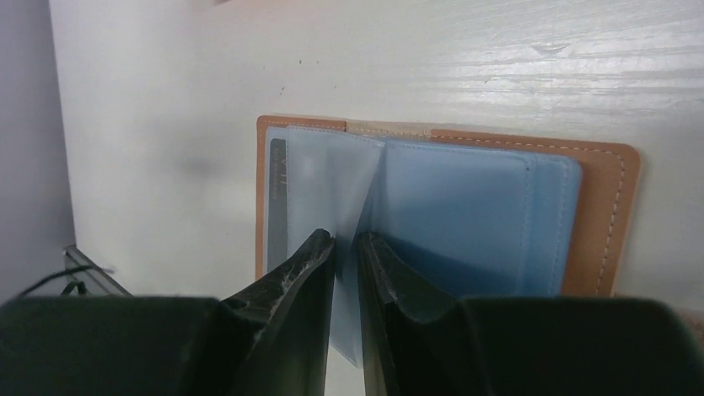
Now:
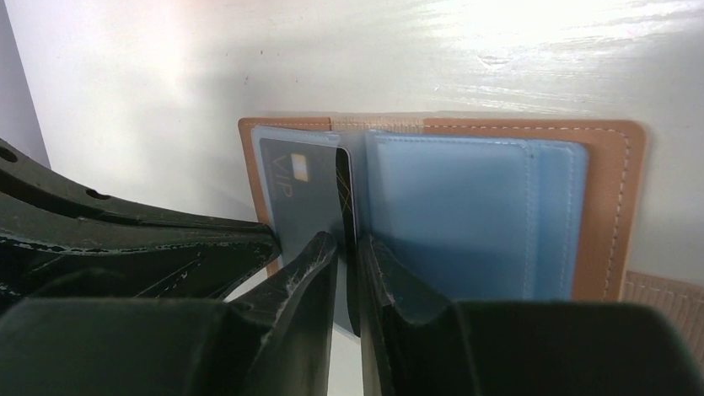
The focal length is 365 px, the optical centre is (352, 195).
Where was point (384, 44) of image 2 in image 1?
[424, 47]
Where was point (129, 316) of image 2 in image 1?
on the gripper
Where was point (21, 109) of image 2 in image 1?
[52, 131]
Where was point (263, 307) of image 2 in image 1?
on the gripper
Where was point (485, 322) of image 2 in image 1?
on the gripper
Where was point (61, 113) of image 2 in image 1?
[89, 133]
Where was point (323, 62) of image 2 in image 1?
[360, 68]
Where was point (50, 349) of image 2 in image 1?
on the gripper
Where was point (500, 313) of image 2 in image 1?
on the gripper
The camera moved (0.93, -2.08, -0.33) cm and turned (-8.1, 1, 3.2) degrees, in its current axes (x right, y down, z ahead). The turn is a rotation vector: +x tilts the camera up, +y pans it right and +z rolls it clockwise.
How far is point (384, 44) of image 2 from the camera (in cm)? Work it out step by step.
In image 1: (424, 47)
Lens distortion: small
Corrected for the turn = (424, 47) rotated by (8.1, -1, -3.2) degrees = (412, -21)
Shift in y = -21 - 44 = -65 px
Pixels from centre = -21 - 195 = -216 px
Depth = (focal length * move down - pixels from centre * move ahead) / shift = (365 * (-2.08) - (-216) * (-0.33)) / (-65) = (-759.2 - 71.28) / (-65) = -830.48 / (-65) = 12.8 cm
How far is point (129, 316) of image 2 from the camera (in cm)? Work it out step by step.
In image 1: it moves with the camera, so can't triangulate
Depth by eye ≈ 3.3 cm
